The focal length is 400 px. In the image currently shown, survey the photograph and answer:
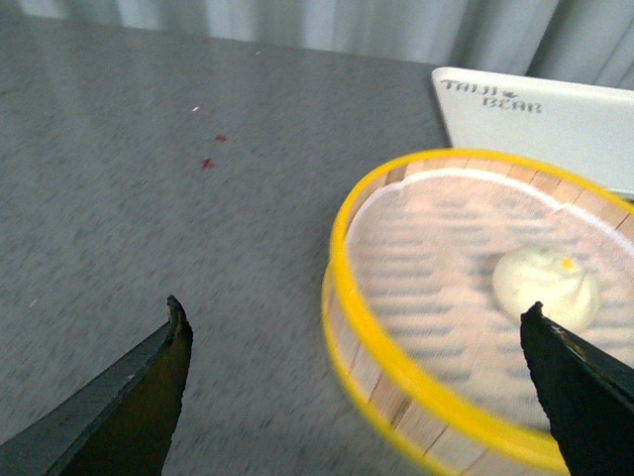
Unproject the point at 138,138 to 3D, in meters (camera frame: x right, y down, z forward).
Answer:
(-0.178, -0.106, 0.393)

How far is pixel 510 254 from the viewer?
24.5 centimetres

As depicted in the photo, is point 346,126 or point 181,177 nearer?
point 181,177

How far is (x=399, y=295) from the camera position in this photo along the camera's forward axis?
0.243 meters

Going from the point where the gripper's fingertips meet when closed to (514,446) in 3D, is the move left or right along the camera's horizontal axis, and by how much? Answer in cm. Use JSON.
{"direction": "right", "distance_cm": 6.8}

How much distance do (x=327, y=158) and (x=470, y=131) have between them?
0.186 metres

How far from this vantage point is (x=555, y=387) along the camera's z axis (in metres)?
0.086

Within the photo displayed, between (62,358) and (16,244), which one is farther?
(16,244)

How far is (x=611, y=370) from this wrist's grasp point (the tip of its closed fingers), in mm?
55

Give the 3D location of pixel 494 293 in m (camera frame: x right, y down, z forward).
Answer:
(0.112, 0.031, 0.246)

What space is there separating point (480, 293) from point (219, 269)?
0.176m

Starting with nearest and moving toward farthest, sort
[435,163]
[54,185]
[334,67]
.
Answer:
[435,163] → [54,185] → [334,67]

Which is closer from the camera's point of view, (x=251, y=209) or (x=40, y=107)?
(x=251, y=209)

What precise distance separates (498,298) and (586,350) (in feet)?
0.547

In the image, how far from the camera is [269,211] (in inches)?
13.09

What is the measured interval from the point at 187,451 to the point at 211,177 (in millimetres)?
234

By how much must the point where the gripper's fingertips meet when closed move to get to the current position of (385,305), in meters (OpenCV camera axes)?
(0.032, 0.016, 0.134)

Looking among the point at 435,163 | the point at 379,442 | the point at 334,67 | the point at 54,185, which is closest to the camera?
the point at 379,442

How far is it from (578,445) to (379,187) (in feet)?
0.708

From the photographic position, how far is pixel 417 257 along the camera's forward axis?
267 mm

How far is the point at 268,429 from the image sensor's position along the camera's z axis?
0.206 meters

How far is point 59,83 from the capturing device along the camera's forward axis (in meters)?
0.463

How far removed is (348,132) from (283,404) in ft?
1.031

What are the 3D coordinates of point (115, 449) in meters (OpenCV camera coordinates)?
(-0.035, 0.036, 0.068)

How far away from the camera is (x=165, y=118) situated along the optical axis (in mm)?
428

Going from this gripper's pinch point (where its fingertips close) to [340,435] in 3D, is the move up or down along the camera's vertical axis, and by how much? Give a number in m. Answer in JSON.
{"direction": "down", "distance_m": 0.080}

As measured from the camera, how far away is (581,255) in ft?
0.940
